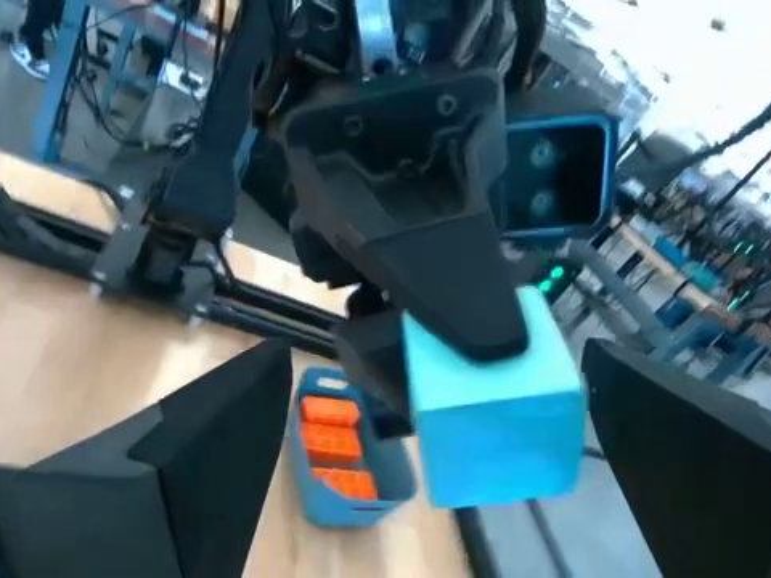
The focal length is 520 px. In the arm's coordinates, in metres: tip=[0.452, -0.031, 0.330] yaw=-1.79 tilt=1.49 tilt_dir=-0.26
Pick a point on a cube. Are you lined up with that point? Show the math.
Cube: pixel (495, 408)
Where the gripper would land if lowered straight down: (431, 372)
Gap right in the image ≈ 0.009 m
Gap up in the image ≈ -0.013 m
Image right, in the arm's axes = (cos(yaw), sin(yaw)) = (cos(-1.79), sin(-1.79)) = (-0.217, -0.976)
Image up, in the arm's axes = (-sin(yaw), cos(yaw)) = (0.976, -0.217)
Move = gap right × image right + gap up × image up = 0.009 × (-0.217, -0.976) + (-0.013) × (0.976, -0.217) = (-0.015, -0.006) m
Target = tip + move = (0.452, -0.031) + (-0.015, -0.006) = (0.437, -0.037) m
Length of the move = √((-0.015)² + (-0.006)²) = 0.016 m
Lined up (within 0.02 m)? 0.016 < 0.02, so yes
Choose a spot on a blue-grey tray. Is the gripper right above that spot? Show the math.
Blue-grey tray: pixel (354, 508)
Where the gripper would land if lowered straight down: (431, 372)
Gap right in the image ≈ 0.120 m, after correcting for the viewing angle (in raw pixels, the point is left of the landing spot)
Gap up in the image ≈ 0.232 m, after correcting for the viewing angle (in raw pixels, the point is below the landing spot)
Image right, in the arm's axes = (cos(yaw), sin(yaw)) = (cos(-1.79), sin(-1.79)) = (-0.217, -0.976)
Image up, in the arm's axes = (-sin(yaw), cos(yaw)) = (0.976, -0.217)
Move = gap right × image right + gap up × image up = 0.120 × (-0.217, -0.976) + 0.232 × (0.976, -0.217) = (0.200, -0.167) m
Target = tip + move = (0.452, -0.031) + (0.200, -0.167) = (0.652, -0.198) m
Length of the move = √(0.200² + (-0.167)²) = 0.261 m
Lined up (within 0.02 m)? 0.261 ≥ 0.02, so no
